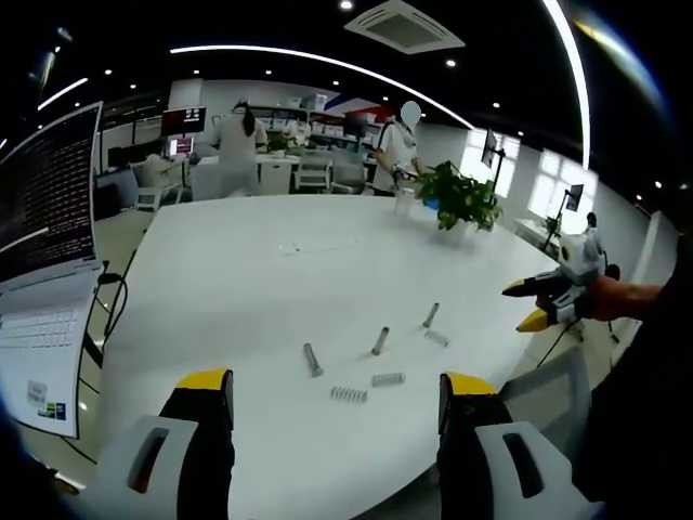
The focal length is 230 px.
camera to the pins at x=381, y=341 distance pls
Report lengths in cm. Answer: About 35.4 centimeters.
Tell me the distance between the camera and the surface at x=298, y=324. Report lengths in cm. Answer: Somewhere near 40.5 centimeters.
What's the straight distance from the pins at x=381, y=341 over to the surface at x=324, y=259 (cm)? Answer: I get 32.3 centimeters.
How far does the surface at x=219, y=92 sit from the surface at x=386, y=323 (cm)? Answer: Around 615.9 centimeters, point to point.
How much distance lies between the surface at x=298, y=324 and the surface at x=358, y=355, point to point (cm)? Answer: Best guess: 12.3 centimeters.
